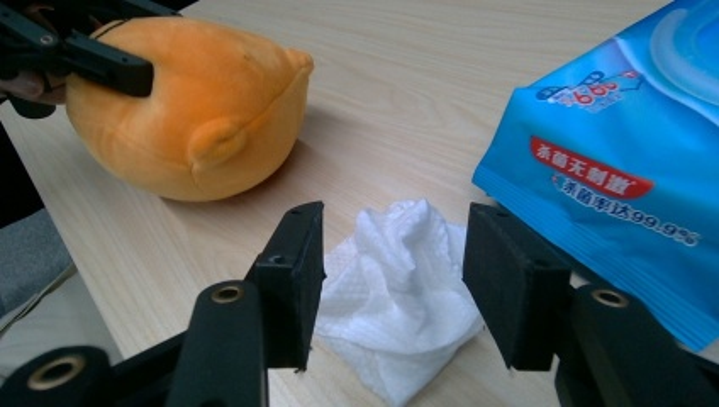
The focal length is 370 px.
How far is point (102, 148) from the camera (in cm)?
20.3
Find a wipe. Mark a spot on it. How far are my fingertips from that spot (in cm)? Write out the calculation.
Where the fingertips would meet: pixel (387, 231), depth ≈ 11.2 cm
Wipe: pixel (399, 289), depth ≈ 14.9 cm
Ahead = object depth - fingertip depth = 14.9 - 11.2 = 3.7 cm
Right of the fingertips ≈ 0.8 cm
Down from the fingertips ≈ 2.6 cm
Distance = sqrt(ahead^2 + right^2 + down^2) = sqrt(3.7^2 + 0.8^2 + 2.6^2) = 4.6 cm
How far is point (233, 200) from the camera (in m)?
0.249
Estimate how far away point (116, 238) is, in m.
0.250
